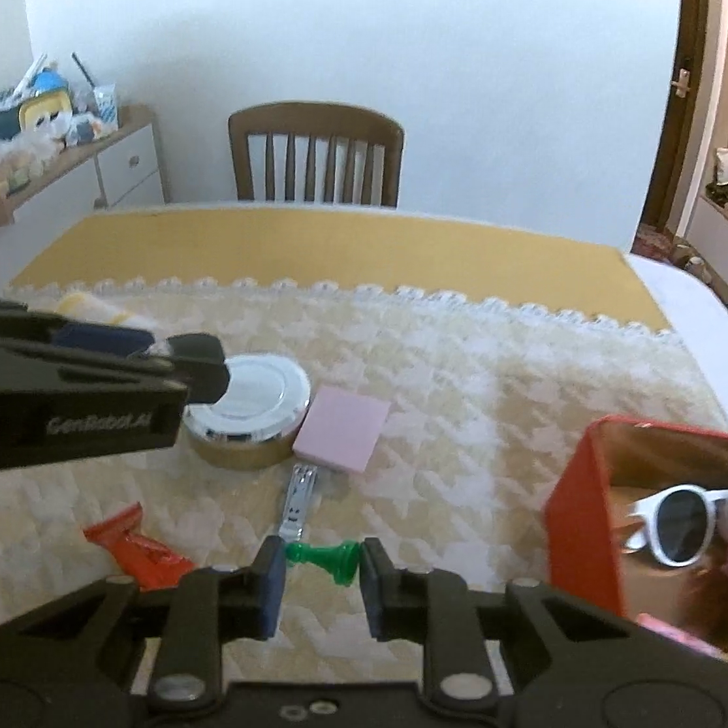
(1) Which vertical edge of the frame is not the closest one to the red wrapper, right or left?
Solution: Right.
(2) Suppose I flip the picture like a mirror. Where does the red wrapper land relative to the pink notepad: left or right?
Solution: Right.
